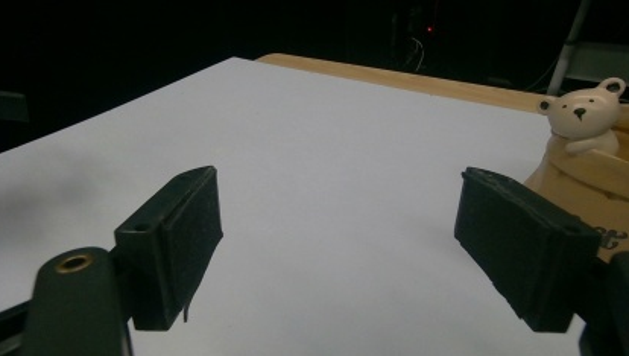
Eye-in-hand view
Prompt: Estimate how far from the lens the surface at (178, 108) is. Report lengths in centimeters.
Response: 47.2

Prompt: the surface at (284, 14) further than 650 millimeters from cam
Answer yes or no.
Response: yes

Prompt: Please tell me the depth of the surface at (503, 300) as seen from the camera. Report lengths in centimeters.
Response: 19.2

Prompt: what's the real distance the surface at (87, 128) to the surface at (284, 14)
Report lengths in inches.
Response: 36.6

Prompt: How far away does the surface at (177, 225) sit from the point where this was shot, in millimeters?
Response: 73

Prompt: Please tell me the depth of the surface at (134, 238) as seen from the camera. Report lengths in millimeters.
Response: 65

